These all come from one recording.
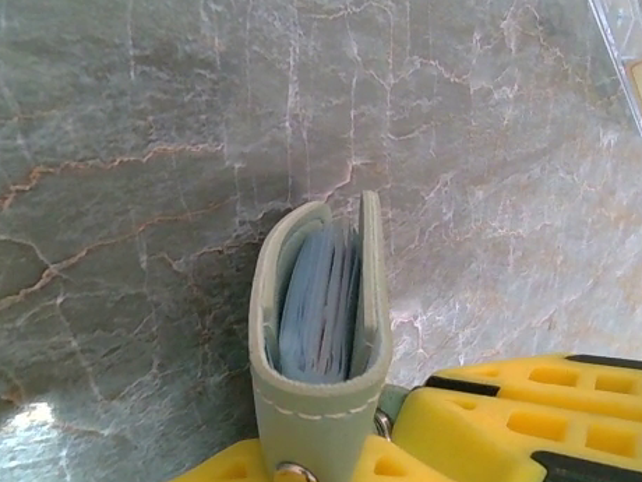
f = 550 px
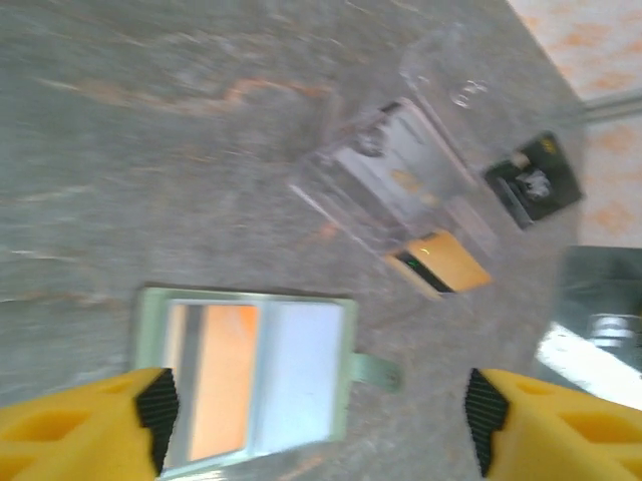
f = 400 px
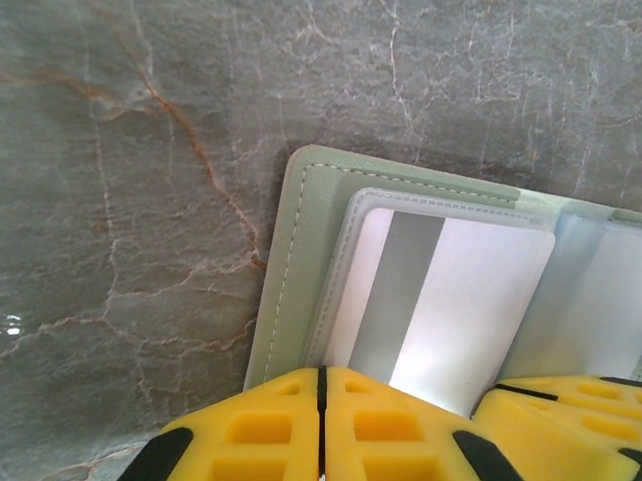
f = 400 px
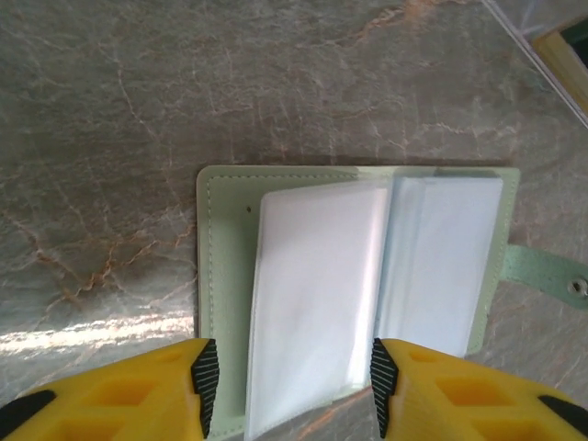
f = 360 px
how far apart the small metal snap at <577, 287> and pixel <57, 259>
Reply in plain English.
Looks like 8.6 inches.
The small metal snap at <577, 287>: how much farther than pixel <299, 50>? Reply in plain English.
It's 2.3 inches deeper.
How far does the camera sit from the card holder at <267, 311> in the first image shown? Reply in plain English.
3.4 inches.
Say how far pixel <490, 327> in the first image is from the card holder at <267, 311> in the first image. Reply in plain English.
They're about 6.8 inches apart.
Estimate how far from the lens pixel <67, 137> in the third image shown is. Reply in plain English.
About 2.5 inches.
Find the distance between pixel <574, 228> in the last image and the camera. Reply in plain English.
It's 9.1 inches away.
